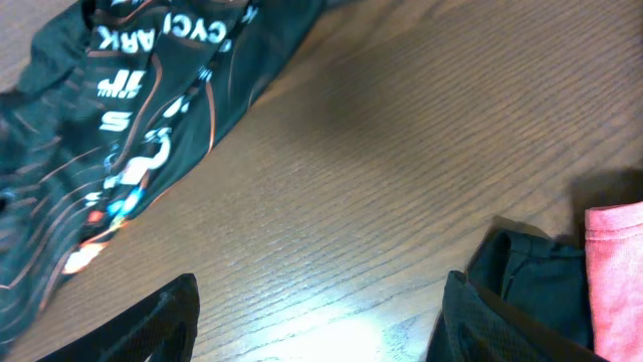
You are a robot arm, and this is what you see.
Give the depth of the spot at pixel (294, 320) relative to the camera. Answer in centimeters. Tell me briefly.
Roughly 22.5 cm.
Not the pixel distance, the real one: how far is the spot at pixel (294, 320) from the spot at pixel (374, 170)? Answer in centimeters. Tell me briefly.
Estimated: 11.7 cm.
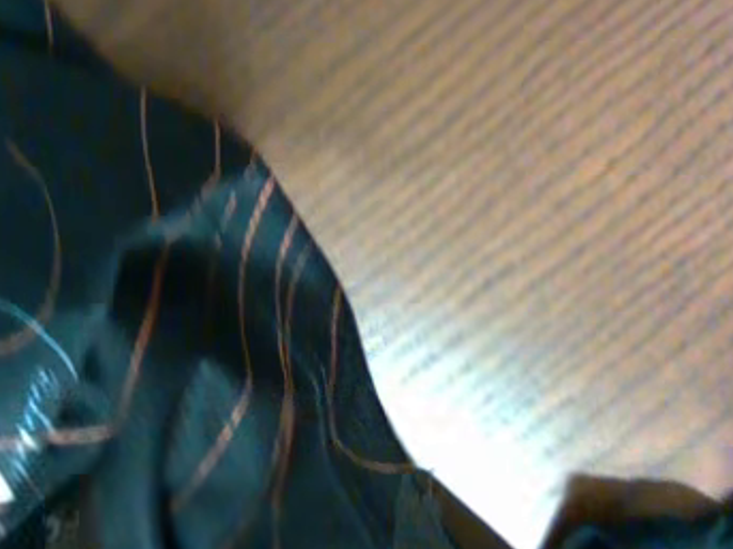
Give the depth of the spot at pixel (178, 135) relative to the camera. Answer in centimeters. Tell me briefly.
Roughly 13.4 cm.
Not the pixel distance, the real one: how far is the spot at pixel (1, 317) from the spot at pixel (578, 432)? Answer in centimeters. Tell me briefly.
Estimated: 13.4 cm.
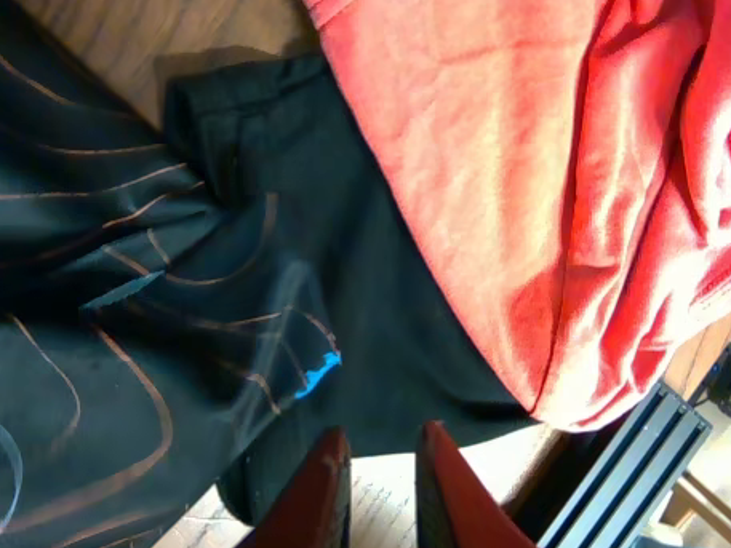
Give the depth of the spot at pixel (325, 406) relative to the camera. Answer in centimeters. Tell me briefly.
Roughly 20.0 cm.
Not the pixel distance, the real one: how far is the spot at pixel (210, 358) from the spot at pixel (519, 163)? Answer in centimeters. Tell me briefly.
Estimated: 13.3 cm.
